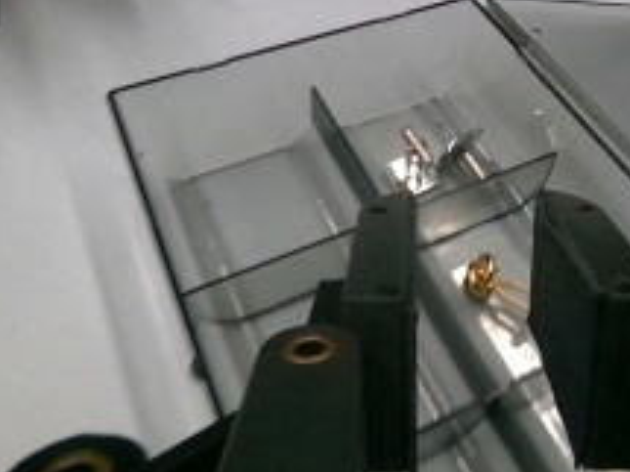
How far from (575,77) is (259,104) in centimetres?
13.4

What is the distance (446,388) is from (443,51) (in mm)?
120

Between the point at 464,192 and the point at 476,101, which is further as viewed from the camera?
the point at 476,101

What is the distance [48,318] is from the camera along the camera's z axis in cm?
20.4

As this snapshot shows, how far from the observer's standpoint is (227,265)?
0.209 meters

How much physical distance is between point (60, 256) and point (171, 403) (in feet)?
0.210

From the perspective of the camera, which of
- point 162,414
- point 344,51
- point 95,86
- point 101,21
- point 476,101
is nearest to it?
point 162,414

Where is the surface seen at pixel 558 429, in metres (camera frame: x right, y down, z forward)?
(0.066, 0.052, 0.166)

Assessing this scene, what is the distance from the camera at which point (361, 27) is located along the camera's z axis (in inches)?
7.99

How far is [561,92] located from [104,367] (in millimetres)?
156

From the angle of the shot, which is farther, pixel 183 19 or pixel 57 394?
pixel 183 19

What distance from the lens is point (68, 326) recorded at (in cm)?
20.2

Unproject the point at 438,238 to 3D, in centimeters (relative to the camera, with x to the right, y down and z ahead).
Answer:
(4.0, 0.1, 20.4)

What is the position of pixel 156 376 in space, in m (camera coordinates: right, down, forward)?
(-0.043, 0.039, 0.191)

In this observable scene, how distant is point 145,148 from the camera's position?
21.2 centimetres

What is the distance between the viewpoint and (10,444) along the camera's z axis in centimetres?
18.3

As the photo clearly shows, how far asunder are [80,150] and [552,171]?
166mm

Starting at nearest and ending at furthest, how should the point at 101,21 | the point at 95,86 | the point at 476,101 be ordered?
the point at 476,101 → the point at 95,86 → the point at 101,21

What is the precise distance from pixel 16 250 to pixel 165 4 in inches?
5.14

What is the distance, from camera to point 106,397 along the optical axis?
0.188 m

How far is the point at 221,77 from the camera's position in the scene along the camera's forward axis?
0.198 m

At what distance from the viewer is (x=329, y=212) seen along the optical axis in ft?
0.710

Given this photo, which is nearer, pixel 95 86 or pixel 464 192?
pixel 464 192
